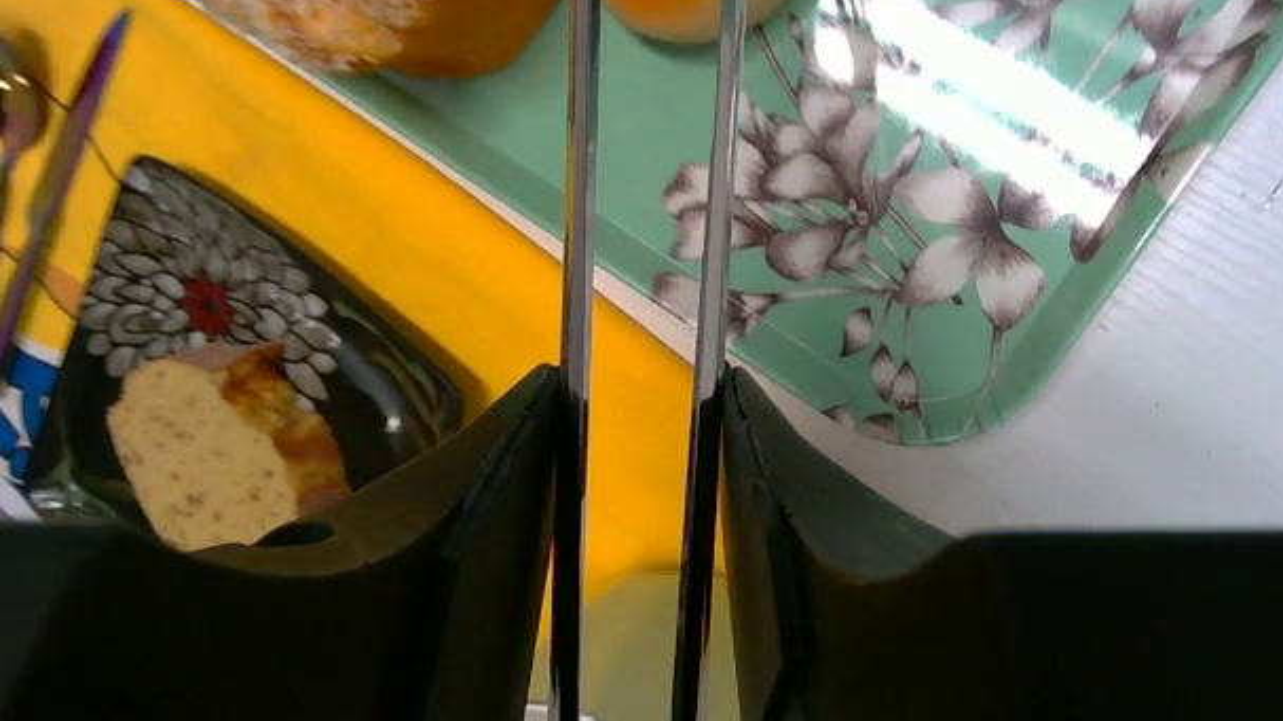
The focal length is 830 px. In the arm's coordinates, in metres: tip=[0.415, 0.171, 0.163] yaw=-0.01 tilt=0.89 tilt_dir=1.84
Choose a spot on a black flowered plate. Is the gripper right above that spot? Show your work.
Black flowered plate: pixel (195, 271)
Spot straight below the gripper: (793, 327)
Gap right in the image ≈ -0.259 m
Gap up in the image ≈ 0.015 m
Image right, in the arm's axes = (cos(yaw), sin(yaw)) = (cos(-0.01), sin(-0.01)) = (1.000, -0.010)
Image up, in the arm's axes = (-sin(yaw), cos(yaw)) = (0.010, 1.000)
Move = gap right * image right + gap up * image up = -0.259 * (1.000, -0.010) + 0.015 * (0.010, 1.000) = (-0.259, 0.018) m
Target = tip + move = (0.415, 0.171) + (-0.259, 0.018) = (0.156, 0.189) m
Length of the move = sqrt((-0.259)^2 + 0.018^2) = 0.260 m
Lined up (within 0.02 m)? 0.260 >= 0.02, so no
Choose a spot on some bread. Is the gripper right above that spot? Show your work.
Bread: pixel (222, 455)
Spot straight below the gripper: (793, 327)
Gap right in the image ≈ -0.227 m
Gap up in the image ≈ -0.058 m
Image right, in the arm's axes = (cos(yaw), sin(yaw)) = (cos(-0.01), sin(-0.01)) = (1.000, -0.010)
Image up, in the arm's axes = (-sin(yaw), cos(yaw)) = (0.010, 1.000)
Move = gap right * image right + gap up * image up = -0.227 * (1.000, -0.010) + (-0.058) * (0.010, 1.000) = (-0.228, -0.056) m
Target = tip + move = (0.415, 0.171) + (-0.228, -0.056) = (0.187, 0.115) m
Length of the move = sqrt((-0.228)^2 + (-0.056)^2) = 0.235 m
Lined up (within 0.02 m)? 0.235 >= 0.02, so no
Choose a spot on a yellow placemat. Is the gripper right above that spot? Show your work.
Yellow placemat: pixel (199, 100)
Spot straight below the gripper: (793, 327)
Gap right in the image ≈ -0.258 m
Gap up in the image ≈ 0.089 m
Image right, in the arm's axes = (cos(yaw), sin(yaw)) = (cos(-0.01), sin(-0.01)) = (1.000, -0.010)
Image up, in the arm's axes = (-sin(yaw), cos(yaw)) = (0.010, 1.000)
Move = gap right * image right + gap up * image up = -0.258 * (1.000, -0.010) + 0.089 * (0.010, 1.000) = (-0.257, 0.092) m
Target = tip + move = (0.415, 0.171) + (-0.257, 0.092) = (0.158, 0.263) m
Length of the move = sqrt((-0.257)^2 + 0.092^2) = 0.273 m
Lined up (within 0.02 m)? 0.273 >= 0.02, so no
